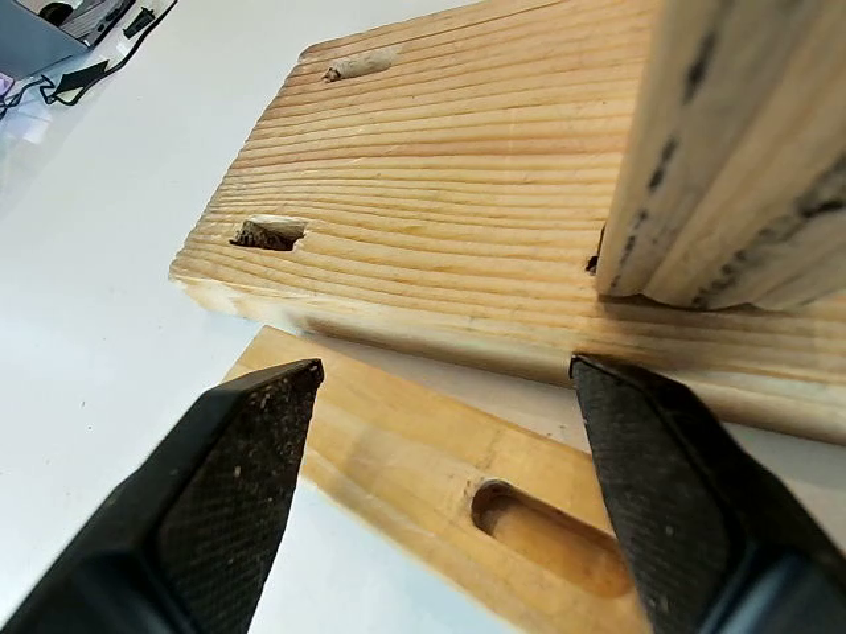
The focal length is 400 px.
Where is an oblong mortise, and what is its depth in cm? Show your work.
Location: (549, 530)
Edge pixels: (540, 565), (567, 514)
Span in pixels = sqrt((567 - 540)**2 + (565 - 514)**2) = 58 px
True span ~ 1.3 cm
Depth = focal length * true span / span in pixels = 400 * 1.3 / 58 = 9.0 cm
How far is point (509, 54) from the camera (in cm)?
14.1
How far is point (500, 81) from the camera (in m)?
0.138
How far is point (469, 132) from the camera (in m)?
0.133
